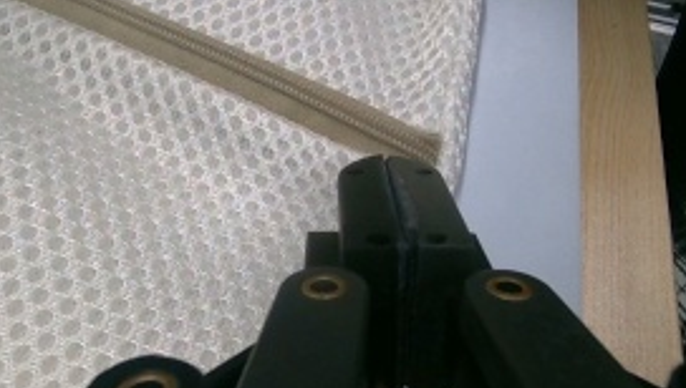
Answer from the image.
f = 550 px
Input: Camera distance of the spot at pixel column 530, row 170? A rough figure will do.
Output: approx. 13 centimeters
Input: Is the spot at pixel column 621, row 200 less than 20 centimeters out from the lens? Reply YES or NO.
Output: YES
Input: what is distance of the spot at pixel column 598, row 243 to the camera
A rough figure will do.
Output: approx. 14 centimeters
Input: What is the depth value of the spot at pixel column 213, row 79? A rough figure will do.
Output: approx. 12 centimeters
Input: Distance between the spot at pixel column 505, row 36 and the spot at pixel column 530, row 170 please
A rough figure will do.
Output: approx. 4 centimeters
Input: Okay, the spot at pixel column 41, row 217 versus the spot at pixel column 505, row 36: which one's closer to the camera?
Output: the spot at pixel column 41, row 217
